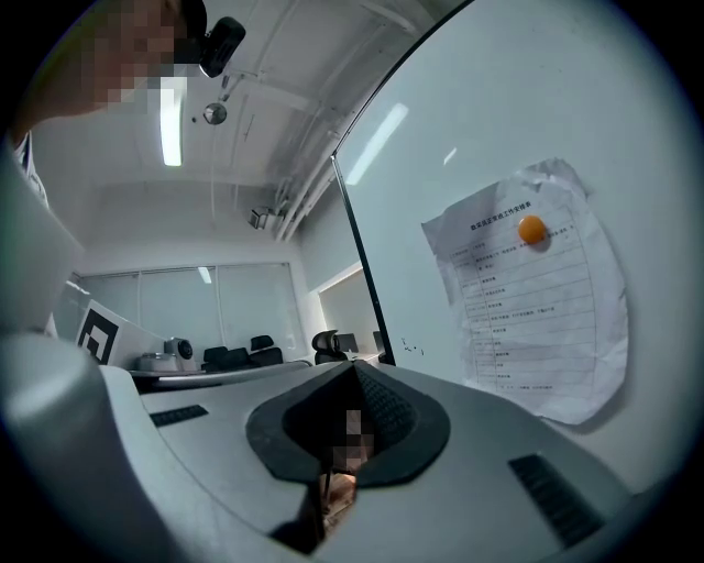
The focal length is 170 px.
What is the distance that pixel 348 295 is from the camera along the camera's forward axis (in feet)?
7.378

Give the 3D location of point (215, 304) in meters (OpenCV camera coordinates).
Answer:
(-1.928, 0.320, 1.896)

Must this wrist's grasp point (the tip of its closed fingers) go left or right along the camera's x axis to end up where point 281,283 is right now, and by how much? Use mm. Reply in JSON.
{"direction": "left", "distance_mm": 1191}

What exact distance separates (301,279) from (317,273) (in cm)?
40.9

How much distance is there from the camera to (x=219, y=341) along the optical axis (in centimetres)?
178.9

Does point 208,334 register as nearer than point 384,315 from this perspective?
No

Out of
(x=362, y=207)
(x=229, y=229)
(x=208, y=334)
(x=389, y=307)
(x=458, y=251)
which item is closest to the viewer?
(x=458, y=251)

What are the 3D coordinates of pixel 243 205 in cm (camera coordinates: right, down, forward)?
(-196.1, -134.6, 247.7)

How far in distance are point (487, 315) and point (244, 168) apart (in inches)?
127.25

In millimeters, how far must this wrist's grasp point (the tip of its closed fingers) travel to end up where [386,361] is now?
273

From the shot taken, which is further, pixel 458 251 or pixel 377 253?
pixel 377 253

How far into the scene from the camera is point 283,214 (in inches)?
96.78

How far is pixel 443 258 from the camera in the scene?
0.209m

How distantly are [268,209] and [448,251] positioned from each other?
2995 mm

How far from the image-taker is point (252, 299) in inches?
88.11

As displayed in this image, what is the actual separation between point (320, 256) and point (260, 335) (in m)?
1.475

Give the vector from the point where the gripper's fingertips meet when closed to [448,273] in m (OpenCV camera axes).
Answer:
(0.136, -0.064, 0.104)

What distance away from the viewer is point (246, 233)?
243.2 cm

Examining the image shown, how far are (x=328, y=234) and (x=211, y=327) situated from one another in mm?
2061

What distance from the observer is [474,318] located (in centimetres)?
18.8

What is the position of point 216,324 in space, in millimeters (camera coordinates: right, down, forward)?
(-1865, 595, 1826)

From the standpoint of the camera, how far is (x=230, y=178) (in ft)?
6.769

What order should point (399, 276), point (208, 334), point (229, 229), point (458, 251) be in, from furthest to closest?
1. point (229, 229)
2. point (208, 334)
3. point (399, 276)
4. point (458, 251)

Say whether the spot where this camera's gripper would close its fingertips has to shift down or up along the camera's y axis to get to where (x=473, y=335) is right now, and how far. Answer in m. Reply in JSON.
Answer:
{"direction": "down", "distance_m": 0.021}

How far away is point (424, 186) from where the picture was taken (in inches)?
8.87

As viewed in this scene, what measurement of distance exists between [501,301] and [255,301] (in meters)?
2.678

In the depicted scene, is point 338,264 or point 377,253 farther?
point 338,264
